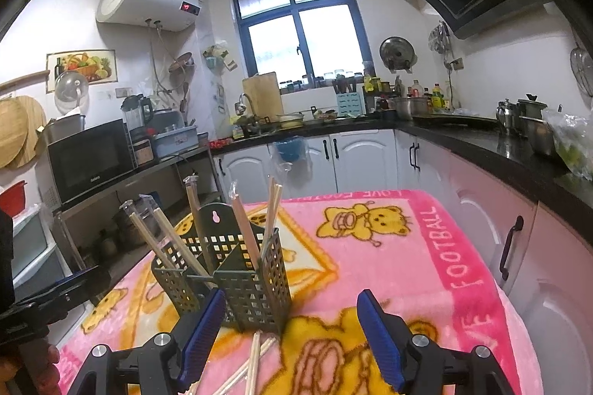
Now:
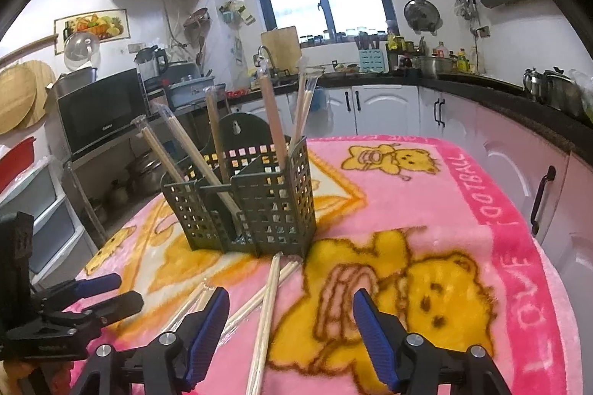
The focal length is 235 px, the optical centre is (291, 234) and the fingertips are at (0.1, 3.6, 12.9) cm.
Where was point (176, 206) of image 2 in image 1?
[167, 286]
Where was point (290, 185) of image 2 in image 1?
[264, 280]
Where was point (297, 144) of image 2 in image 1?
[269, 242]
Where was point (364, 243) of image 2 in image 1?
[332, 321]
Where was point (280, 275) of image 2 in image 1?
[260, 350]
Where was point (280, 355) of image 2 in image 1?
out of view
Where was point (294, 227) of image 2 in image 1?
[270, 311]
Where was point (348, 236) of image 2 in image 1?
[319, 313]
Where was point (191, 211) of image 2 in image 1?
[180, 292]
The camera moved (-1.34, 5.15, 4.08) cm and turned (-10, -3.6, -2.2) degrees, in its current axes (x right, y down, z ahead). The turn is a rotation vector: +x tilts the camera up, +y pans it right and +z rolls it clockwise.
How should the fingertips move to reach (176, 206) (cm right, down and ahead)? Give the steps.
Same point in image 1: (167, 286)
Lens distortion: too large to triangulate
Estimated depth ≈ 28.1 cm
Right of the camera ≈ -15.0 cm
Down from the camera ≈ -3.6 cm
From the fingertips = (right, down, depth) − fingertips = (-15.0, -3.6, 28.1) − (0.1, 3.6, 12.9) = (-15.1, -7.2, 15.2) cm
Between the fingers? no
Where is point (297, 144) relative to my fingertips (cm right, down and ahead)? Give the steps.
Same point in image 1: (269, 242)
Lens distortion: too large to triangulate
Estimated depth ≈ 22.4 cm
Right of the camera ≈ 0.6 cm
Down from the camera ≈ -9.0 cm
From the fingertips = (right, down, depth) − fingertips = (0.6, -9.0, 22.4) − (0.1, 3.6, 12.9) = (0.5, -12.6, 9.5) cm
Between the fingers? no
